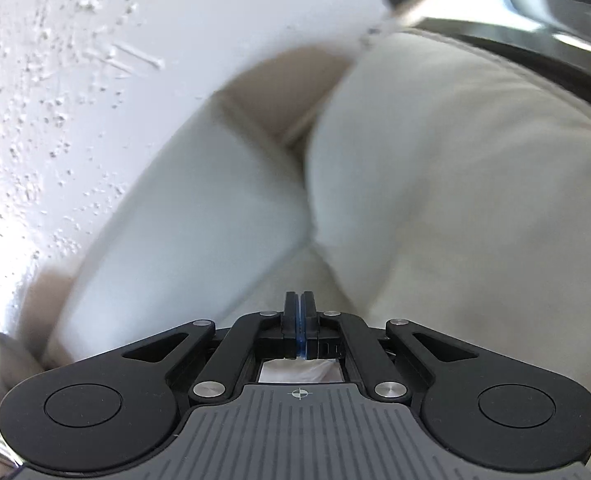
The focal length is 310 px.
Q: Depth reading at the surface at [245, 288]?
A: 0.418m.
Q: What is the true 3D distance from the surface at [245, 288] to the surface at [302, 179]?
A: 0.169m.
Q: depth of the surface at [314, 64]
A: 0.406m.
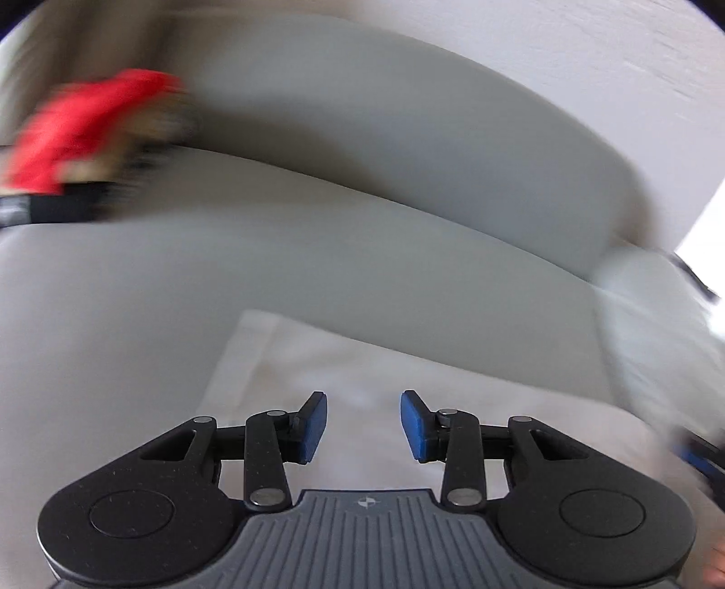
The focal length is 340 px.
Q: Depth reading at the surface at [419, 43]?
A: 0.381m.
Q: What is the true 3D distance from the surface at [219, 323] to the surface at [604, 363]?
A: 0.441m.
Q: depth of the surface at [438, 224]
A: 0.444m.
